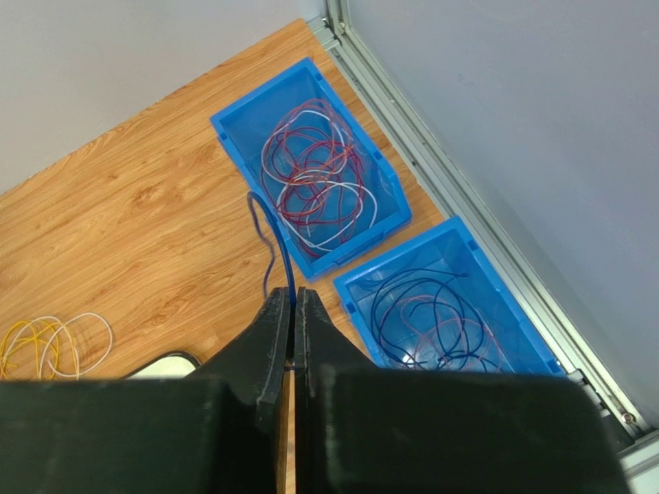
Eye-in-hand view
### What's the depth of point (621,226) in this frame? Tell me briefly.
It's 39.2 cm away.

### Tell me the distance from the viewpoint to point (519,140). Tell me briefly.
Somewhere near 46.7 cm.

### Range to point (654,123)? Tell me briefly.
Roughly 30.5 cm.

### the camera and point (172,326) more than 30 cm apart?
Yes.

